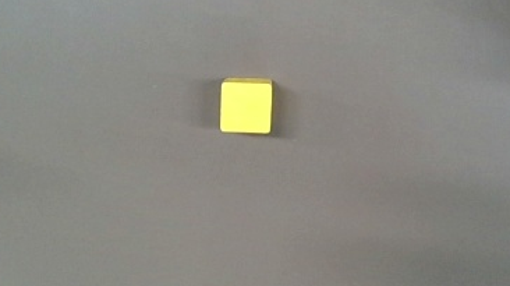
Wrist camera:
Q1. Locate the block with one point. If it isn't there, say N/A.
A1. column 245, row 106

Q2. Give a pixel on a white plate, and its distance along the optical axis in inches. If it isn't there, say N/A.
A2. N/A

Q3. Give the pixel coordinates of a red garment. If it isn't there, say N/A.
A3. N/A

